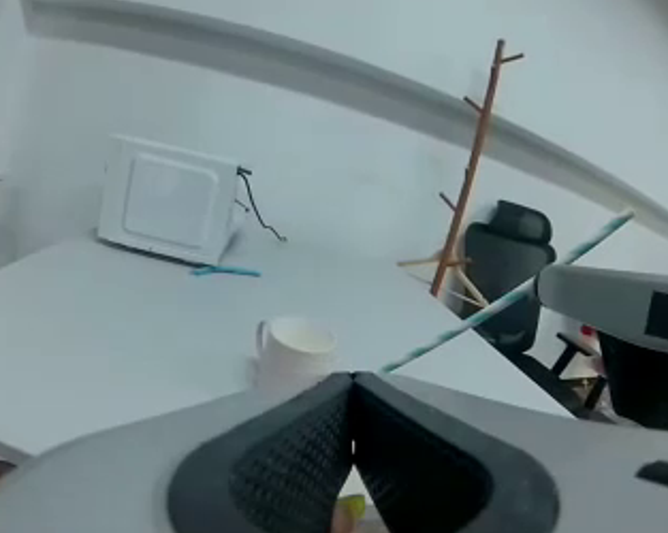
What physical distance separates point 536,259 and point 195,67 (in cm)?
176.1

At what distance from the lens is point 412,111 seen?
4.116ft

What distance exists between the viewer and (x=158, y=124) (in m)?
1.10

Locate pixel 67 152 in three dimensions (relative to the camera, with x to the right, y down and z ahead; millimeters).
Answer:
(-1109, -432, 1063)

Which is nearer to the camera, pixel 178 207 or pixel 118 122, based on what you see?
pixel 178 207

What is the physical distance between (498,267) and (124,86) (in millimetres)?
1816

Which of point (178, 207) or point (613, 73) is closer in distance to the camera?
point (178, 207)

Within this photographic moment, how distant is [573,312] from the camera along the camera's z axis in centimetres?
14.0

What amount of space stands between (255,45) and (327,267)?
0.92 metres

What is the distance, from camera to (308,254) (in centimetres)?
109.7

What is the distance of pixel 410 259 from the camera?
4.763 ft

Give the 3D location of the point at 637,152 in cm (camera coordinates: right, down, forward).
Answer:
(183.4, -62.7, 140.7)

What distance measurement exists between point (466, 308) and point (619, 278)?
1.42 meters

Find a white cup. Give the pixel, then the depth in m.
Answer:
(289, 354), 0.355 m

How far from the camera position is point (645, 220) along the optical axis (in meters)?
1.70

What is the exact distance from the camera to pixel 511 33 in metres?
1.09

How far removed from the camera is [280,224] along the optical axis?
1306 mm

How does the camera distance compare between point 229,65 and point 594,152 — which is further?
point 594,152

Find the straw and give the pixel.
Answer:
[519,295]
